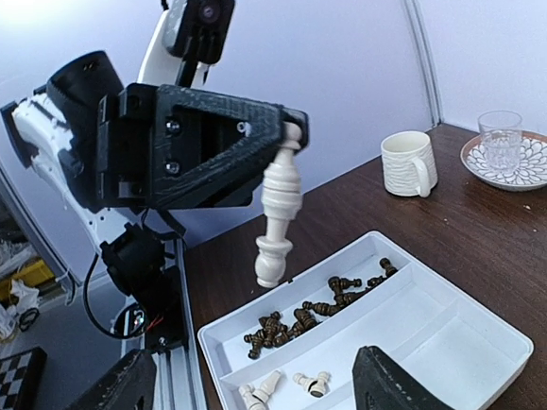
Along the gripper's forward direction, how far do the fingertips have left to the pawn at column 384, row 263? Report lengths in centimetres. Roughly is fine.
26 centimetres
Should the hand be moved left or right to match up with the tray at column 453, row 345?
right
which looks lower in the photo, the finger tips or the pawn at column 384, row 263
the finger tips
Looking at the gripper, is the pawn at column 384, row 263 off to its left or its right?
right
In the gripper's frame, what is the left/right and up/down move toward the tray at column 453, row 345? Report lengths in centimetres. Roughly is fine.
21 centimetres to the right and 16 centimetres down
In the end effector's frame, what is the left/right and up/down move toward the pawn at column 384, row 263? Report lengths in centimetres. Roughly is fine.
18 centimetres to the right and 15 centimetres down
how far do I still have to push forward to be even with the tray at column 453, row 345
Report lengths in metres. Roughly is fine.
0.12 metres
